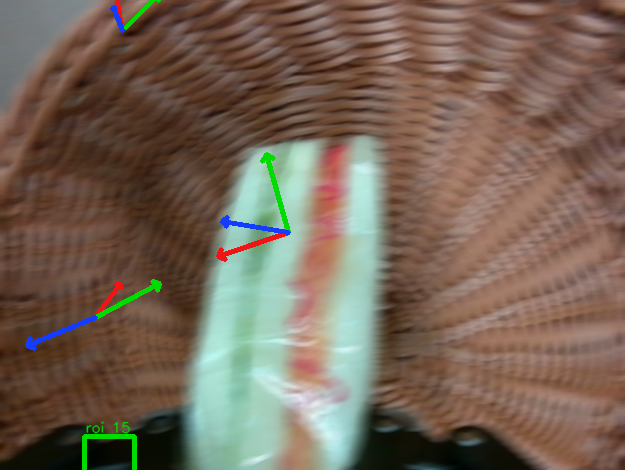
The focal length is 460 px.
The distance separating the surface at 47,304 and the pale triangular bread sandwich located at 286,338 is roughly 4.7 inches.
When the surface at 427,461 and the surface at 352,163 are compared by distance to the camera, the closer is the surface at 427,461.
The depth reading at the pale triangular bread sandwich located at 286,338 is 4.6 inches.
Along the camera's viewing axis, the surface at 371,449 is 4.1 inches out.
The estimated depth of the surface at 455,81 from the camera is 6.7 inches.
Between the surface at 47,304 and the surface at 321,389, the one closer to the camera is the surface at 321,389.
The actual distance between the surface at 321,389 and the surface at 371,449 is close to 0.7 inches.
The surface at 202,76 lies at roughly 6.7 inches from the camera.
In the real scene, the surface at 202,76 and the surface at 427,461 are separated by 5.7 inches, point to point.
